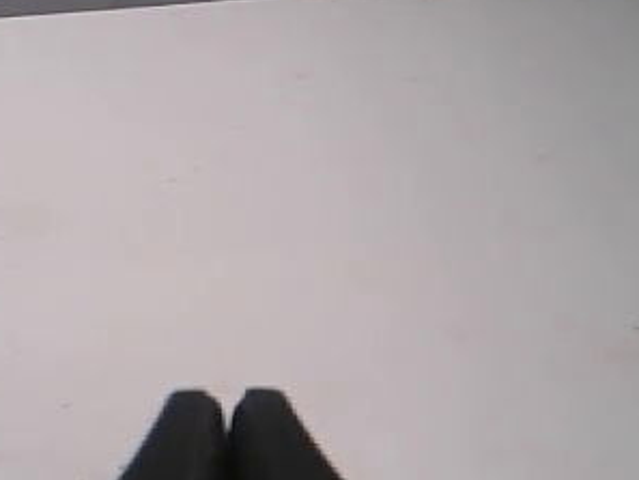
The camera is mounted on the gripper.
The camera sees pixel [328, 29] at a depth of 61.5 cm.
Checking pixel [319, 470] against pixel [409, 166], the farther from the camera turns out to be pixel [409, 166].
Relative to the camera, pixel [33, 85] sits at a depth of 56.6 cm.
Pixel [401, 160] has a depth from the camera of 50.1 cm.
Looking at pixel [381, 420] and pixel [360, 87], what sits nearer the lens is pixel [381, 420].
